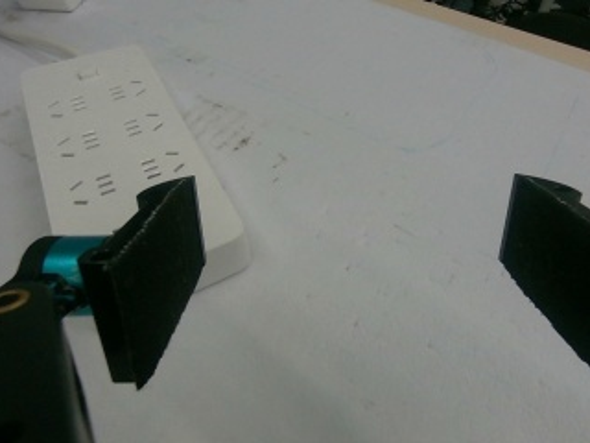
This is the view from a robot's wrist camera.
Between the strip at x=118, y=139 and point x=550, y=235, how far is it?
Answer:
~9.4 inches.
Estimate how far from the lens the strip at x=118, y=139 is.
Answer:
~9.9 inches.
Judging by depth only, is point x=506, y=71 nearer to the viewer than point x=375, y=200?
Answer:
No.
